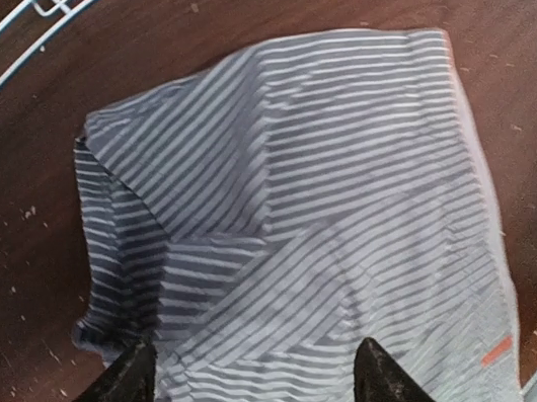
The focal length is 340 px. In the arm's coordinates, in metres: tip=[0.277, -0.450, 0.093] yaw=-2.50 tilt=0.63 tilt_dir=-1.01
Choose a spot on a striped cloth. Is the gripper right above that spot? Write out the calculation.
Striped cloth: at (291, 204)
Going straight down, the gripper lands at: (246, 311)
Gap right in the image ≈ 0.024 m
Gap up in the image ≈ 0.058 m
Image right, in the arm's axes = (cos(yaw), sin(yaw)) = (cos(-2.50), sin(-2.50)) = (-0.801, -0.598)
Image up, in the arm's axes = (-sin(yaw), cos(yaw)) = (0.598, -0.801)
Move = gap right × image right + gap up × image up = 0.024 × (-0.801, -0.598) + 0.058 × (0.598, -0.801) = (0.015, -0.061) m
Goal = tip + move = (0.277, -0.450) + (0.015, -0.061) = (0.292, -0.511) m
Distance to move = √(0.015² + (-0.061)²) = 0.063 m
Lined up (within 0.02 m)? 0.063 ≥ 0.02, so no
